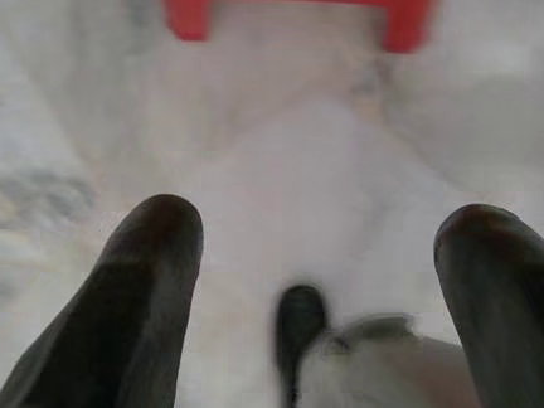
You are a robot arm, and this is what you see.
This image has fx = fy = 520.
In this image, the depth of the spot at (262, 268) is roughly 626 millimetres.
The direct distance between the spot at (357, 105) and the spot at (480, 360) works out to 590 millimetres.
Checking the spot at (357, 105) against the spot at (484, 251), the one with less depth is the spot at (484, 251).
